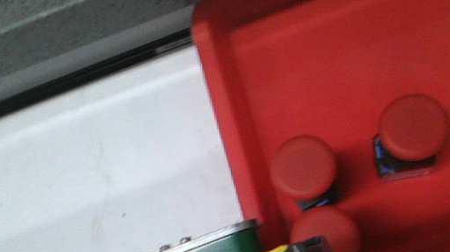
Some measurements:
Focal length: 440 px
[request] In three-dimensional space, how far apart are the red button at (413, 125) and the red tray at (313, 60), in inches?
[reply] 5 inches.
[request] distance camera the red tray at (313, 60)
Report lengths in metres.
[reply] 0.34 metres.
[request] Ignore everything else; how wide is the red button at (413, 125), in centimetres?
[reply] 4 centimetres.
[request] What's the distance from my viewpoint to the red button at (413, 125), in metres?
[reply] 0.24 metres.
